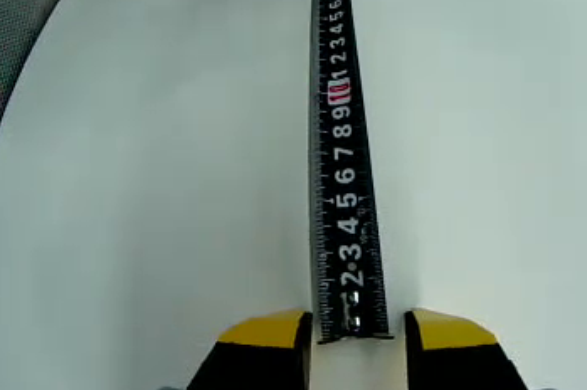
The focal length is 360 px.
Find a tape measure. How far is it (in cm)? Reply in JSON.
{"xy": [350, 286], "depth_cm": 11.3}
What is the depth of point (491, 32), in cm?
18.2
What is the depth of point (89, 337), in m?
0.116
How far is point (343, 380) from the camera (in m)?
0.113
